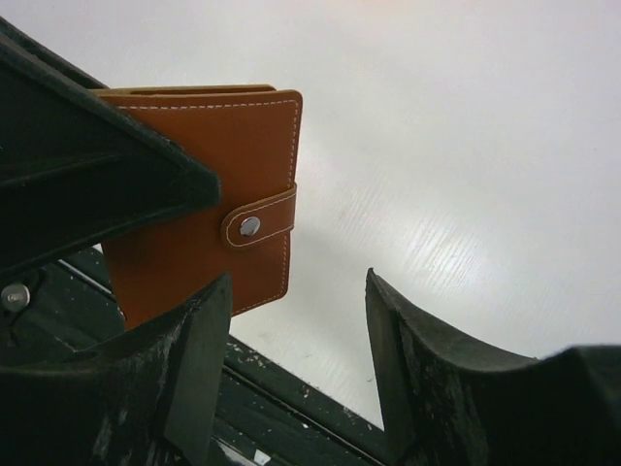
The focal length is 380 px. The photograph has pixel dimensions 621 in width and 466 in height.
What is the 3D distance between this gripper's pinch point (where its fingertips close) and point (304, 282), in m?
0.241

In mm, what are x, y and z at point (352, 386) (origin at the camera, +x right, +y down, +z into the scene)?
(40, 153, 383)

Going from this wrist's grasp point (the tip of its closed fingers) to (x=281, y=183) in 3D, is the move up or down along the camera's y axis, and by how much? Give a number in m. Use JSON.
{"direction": "up", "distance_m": 0.041}

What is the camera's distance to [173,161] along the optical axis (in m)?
0.124

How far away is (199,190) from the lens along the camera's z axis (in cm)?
13.5

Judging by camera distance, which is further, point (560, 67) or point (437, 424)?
point (560, 67)

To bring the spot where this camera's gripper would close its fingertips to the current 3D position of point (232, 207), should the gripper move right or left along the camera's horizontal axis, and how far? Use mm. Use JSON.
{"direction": "left", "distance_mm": 26}

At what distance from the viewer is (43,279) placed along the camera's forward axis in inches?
15.58

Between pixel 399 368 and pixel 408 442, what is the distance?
16 millimetres

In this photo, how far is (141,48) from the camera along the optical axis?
1.314ft

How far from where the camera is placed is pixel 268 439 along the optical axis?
385mm

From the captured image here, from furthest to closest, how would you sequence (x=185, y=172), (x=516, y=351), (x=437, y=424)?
(x=516, y=351), (x=185, y=172), (x=437, y=424)

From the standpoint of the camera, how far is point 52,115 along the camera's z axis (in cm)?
10.0

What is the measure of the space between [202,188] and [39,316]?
37.1 centimetres

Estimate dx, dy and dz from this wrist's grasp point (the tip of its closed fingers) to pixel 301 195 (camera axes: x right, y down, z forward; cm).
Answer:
(-0.6, -6.0, 24.2)

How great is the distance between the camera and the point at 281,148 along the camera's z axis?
0.152m

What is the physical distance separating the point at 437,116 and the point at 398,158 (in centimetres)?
6.0

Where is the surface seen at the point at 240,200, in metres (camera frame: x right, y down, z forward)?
(-0.029, -0.014, 0.151)

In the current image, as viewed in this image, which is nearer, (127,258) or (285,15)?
(127,258)

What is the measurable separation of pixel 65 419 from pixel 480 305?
390mm

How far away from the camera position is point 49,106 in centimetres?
9.8

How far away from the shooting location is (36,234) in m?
0.110

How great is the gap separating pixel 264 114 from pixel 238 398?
0.332 m

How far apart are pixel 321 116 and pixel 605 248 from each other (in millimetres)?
318

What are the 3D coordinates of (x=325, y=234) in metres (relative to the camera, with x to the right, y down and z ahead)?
(0.013, -0.001, 0.389)

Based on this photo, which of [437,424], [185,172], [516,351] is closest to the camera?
[437,424]
